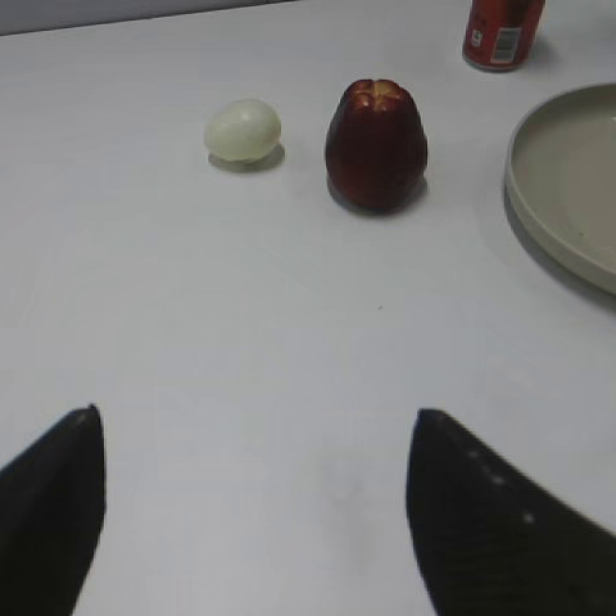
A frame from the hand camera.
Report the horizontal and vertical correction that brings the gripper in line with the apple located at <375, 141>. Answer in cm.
Move the gripper 8cm to the right and 2cm up.
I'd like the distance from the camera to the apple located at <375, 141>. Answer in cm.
Looks like 38cm.
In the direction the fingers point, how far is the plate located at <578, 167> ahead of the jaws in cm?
About 33cm along the axis.
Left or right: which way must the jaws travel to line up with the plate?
I'm going with right.
